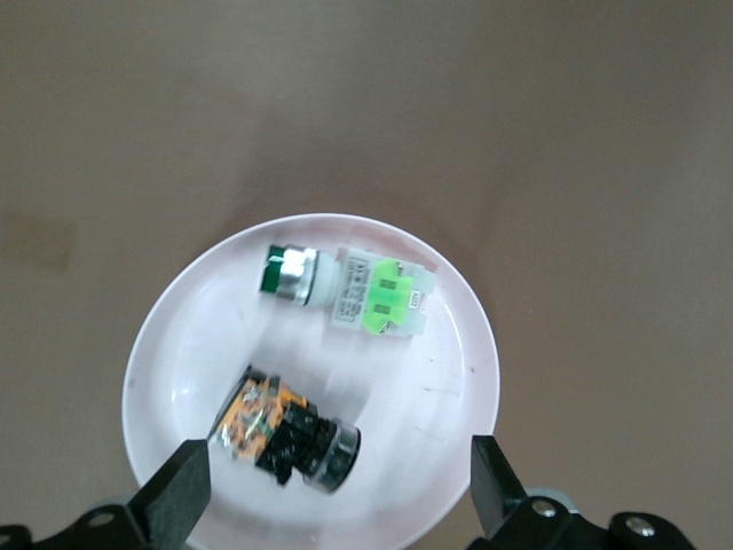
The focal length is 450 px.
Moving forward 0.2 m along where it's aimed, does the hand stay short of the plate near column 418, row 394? no
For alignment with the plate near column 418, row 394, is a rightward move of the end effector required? yes
